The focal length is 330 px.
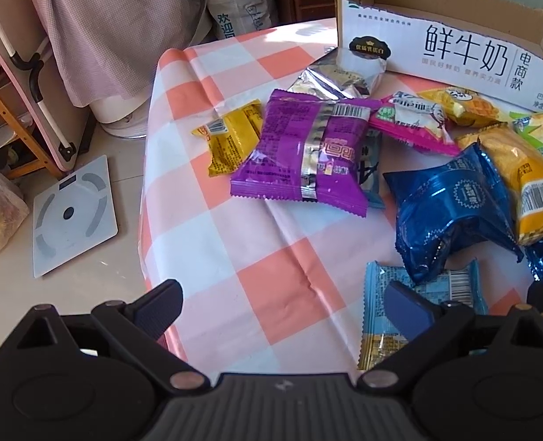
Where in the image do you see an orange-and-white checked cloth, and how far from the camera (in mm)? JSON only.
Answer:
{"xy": [208, 228], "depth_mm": 243}

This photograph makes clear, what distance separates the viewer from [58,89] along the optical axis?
24.92 inches

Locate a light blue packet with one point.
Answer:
[379,301]

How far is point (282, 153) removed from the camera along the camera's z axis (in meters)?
0.204

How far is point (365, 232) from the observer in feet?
0.724

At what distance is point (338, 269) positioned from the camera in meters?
0.212

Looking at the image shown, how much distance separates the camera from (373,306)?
7.52 inches

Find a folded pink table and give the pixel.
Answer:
(14,56)

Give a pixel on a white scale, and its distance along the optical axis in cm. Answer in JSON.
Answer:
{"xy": [71, 214], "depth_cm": 67.0}

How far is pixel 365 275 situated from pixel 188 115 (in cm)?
22.2

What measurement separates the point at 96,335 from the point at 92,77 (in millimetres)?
706

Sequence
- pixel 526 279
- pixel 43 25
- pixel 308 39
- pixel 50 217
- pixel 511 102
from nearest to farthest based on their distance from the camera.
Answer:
pixel 526 279
pixel 511 102
pixel 308 39
pixel 43 25
pixel 50 217

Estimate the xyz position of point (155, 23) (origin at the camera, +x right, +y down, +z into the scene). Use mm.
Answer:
(-242, -399, 557)

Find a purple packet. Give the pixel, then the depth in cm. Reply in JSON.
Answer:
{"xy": [305, 153], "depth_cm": 20.1}

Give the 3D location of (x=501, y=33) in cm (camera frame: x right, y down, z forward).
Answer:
(32.6, -26.2, 32.5)

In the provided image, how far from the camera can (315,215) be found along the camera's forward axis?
0.762ft

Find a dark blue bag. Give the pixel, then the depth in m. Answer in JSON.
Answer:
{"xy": [451, 205], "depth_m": 0.158}

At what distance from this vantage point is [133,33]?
1.798ft

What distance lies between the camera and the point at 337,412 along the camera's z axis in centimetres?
5.1

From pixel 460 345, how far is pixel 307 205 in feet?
0.556

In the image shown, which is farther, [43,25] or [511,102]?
[43,25]

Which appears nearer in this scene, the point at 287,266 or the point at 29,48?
the point at 287,266

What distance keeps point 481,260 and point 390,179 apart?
89mm
